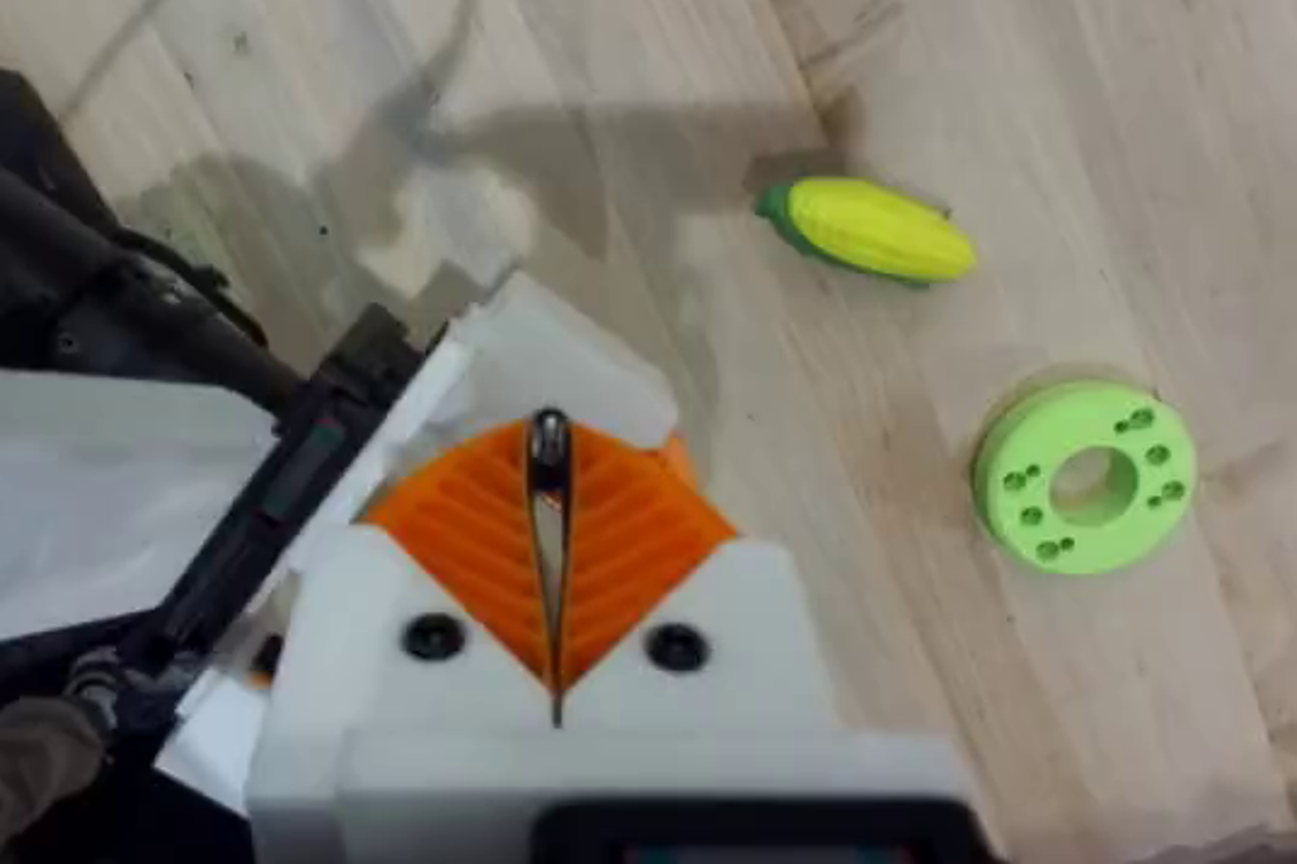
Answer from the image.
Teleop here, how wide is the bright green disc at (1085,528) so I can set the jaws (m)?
Maybe 0.087 m.
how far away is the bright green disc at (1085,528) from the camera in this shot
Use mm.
The bright green disc at (1085,528) sits about 394 mm away.
